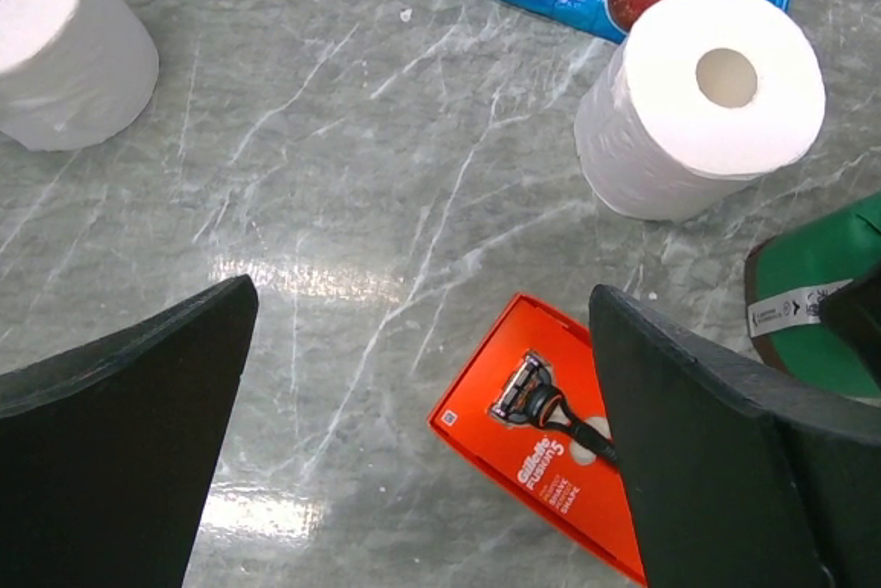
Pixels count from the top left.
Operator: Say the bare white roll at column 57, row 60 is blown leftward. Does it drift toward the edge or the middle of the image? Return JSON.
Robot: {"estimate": "the edge"}
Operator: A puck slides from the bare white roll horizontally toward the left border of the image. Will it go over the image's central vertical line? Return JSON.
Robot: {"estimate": "no"}
